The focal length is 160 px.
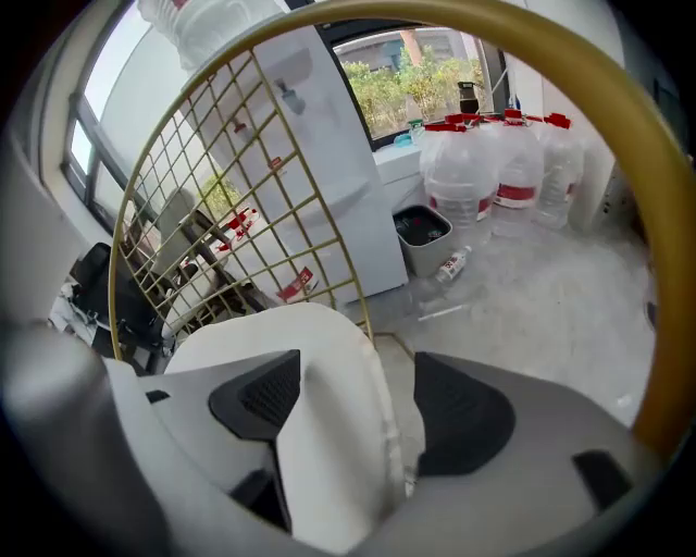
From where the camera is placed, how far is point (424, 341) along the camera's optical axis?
52.1 centimetres

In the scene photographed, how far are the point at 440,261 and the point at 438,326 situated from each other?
252 millimetres

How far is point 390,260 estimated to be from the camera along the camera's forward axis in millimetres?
555

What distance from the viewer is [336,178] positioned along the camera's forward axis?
0.330m

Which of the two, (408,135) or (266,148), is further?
(408,135)

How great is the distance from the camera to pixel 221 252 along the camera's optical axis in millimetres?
445

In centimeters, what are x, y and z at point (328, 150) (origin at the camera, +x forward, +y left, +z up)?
(28.2, 4.9, 25.2)

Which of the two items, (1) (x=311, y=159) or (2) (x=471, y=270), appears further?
(2) (x=471, y=270)

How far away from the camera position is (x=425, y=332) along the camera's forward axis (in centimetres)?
53.6

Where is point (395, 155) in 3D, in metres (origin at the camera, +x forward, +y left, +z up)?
(0.628, -0.189, 0.543)

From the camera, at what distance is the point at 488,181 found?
1.367 feet

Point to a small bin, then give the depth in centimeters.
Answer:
(423, 234), 63.2 centimeters

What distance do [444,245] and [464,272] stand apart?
0.174 metres

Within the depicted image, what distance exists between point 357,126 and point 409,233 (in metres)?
0.484

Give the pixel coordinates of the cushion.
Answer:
(321, 360)

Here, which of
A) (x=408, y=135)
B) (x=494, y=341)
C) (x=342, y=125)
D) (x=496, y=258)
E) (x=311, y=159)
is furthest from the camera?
(x=408, y=135)

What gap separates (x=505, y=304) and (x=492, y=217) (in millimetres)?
383

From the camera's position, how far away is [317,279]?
2.132 ft

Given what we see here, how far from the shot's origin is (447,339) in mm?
494
